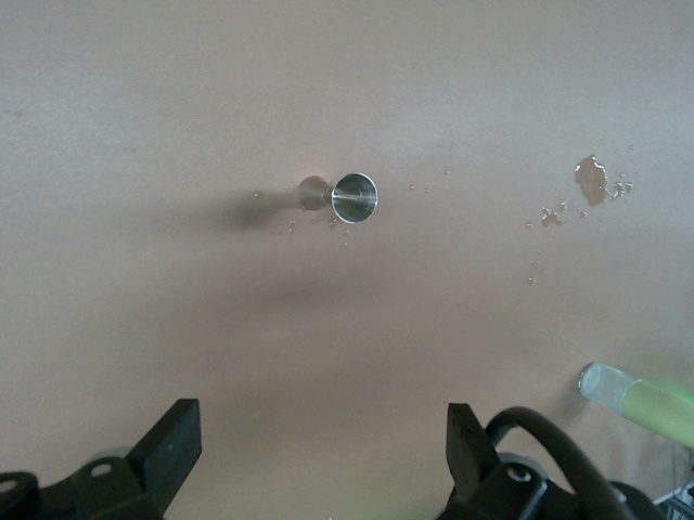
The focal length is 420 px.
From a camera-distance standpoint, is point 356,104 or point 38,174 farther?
point 356,104

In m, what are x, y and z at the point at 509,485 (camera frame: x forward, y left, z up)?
(0.101, -0.038, -0.053)

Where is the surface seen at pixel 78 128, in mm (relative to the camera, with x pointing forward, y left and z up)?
(397, 259, 130)

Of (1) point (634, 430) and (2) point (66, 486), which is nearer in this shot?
(2) point (66, 486)

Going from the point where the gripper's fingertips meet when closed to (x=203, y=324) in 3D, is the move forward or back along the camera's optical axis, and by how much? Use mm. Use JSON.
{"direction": "forward", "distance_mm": 317}

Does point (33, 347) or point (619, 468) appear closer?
point (33, 347)

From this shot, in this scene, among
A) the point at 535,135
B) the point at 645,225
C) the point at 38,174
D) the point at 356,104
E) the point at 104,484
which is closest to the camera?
the point at 104,484

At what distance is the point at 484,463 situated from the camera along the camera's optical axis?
4.50 inches

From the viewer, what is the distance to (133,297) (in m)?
0.445

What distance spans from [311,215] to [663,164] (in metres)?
0.681

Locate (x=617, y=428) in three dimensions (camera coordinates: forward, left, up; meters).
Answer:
(0.870, -0.559, -0.343)

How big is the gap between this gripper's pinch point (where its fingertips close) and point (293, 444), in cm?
44.0

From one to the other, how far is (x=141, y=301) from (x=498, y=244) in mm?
493

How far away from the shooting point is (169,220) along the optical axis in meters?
0.445

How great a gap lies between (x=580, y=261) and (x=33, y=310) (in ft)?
2.552

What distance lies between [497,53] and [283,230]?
15.00 inches

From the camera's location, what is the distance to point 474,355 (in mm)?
664

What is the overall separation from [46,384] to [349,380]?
1.141 ft

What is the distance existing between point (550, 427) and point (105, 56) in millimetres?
467

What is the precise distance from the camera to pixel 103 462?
0.371 ft

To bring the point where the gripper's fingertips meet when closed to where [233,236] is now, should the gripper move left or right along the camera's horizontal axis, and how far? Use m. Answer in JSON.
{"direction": "left", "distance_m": 0.122}

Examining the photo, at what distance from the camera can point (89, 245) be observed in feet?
1.375

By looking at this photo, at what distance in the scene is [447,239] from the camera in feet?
1.962

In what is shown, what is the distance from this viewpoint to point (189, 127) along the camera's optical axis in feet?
1.428

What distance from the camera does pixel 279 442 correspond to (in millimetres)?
551

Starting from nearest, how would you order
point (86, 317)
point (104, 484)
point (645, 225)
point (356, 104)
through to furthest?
point (104, 484)
point (86, 317)
point (356, 104)
point (645, 225)

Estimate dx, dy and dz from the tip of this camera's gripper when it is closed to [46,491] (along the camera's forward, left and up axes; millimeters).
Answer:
(-59, 66, 5)
